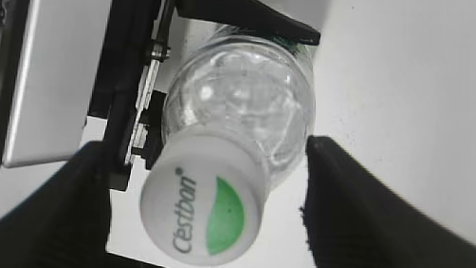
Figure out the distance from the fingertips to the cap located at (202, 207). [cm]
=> I estimate 1.0 centimeters.
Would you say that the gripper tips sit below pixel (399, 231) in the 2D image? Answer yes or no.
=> No.
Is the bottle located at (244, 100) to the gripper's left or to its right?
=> Right, judging by the image.
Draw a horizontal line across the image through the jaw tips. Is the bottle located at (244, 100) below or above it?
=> The bottle located at (244, 100) appears above the jaw tips in the image.
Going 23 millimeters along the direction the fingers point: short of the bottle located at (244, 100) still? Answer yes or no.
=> yes
